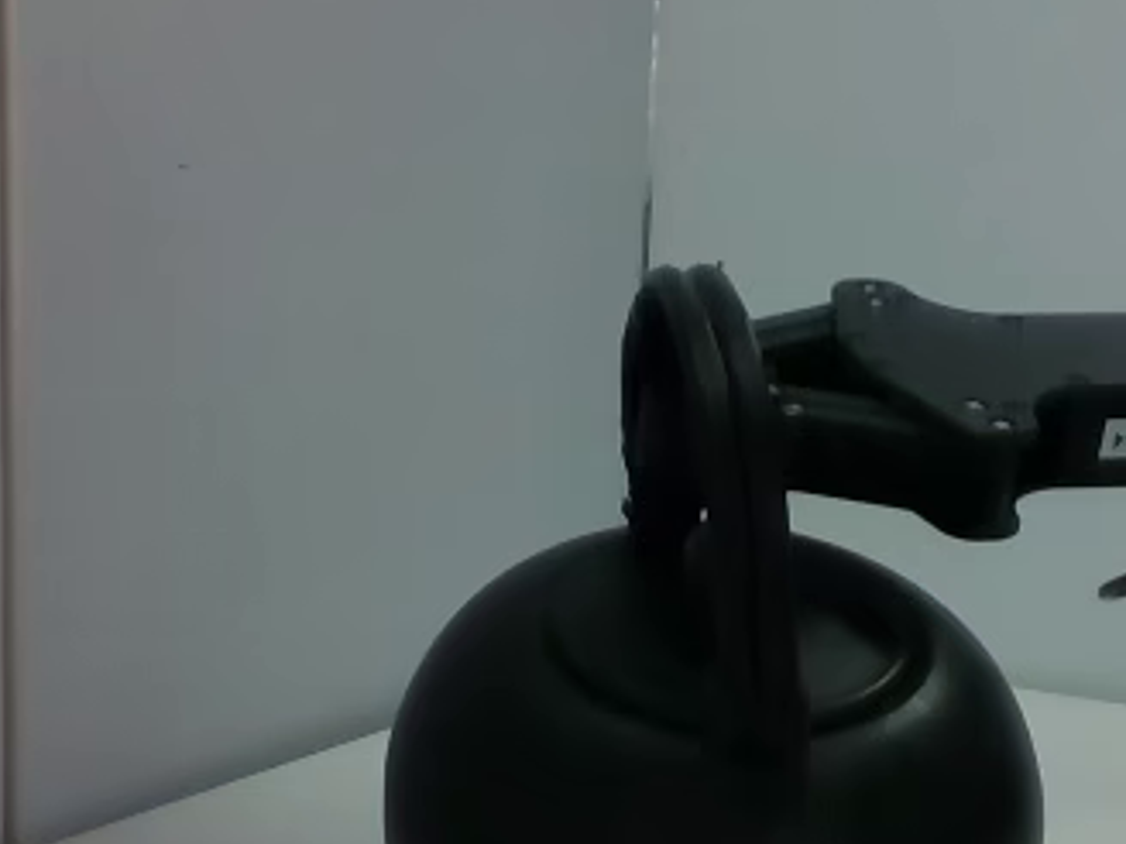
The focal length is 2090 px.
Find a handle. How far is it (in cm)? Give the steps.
Position in the image: (702, 430)
Endpoints: (685, 273), (730, 748)
Size in pixels = sqrt((730 - 685)**2 + (748 - 273)**2) = 477 px
True size ~ 8.9 cm
Distance = focal length * true size / size in pixels = 2090 * 8.9 / 477 = 39.0 cm
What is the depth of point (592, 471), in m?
0.952
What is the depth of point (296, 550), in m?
0.759
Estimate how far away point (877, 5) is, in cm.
90.9
